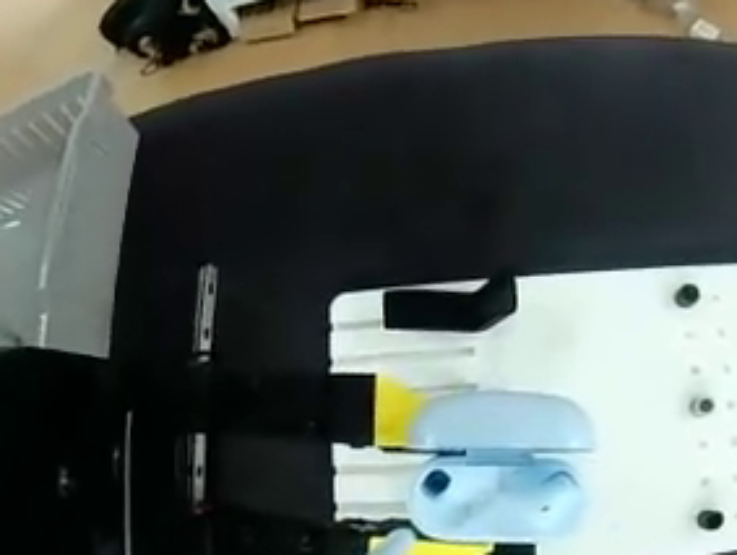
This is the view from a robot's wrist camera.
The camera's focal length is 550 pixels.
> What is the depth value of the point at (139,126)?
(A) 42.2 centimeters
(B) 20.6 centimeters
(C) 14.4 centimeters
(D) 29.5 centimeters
A
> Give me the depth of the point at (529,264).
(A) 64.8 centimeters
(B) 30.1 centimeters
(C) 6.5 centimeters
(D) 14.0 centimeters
B
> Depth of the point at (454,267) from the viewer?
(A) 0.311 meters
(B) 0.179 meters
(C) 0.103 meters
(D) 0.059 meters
A
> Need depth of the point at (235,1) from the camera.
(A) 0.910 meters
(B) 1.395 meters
B
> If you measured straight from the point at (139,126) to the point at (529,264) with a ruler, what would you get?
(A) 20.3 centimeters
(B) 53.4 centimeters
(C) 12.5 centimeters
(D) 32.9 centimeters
D
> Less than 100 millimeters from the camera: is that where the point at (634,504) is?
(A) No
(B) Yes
A
